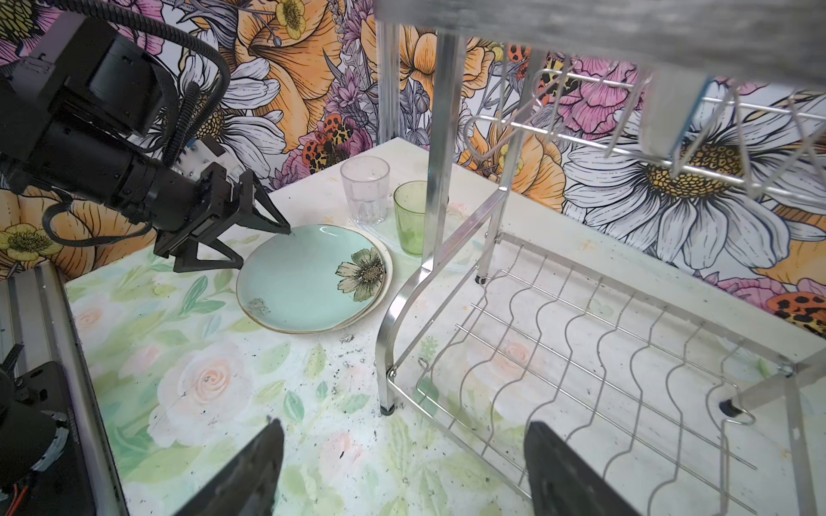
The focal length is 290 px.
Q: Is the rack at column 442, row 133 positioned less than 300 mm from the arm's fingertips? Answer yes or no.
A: Yes.
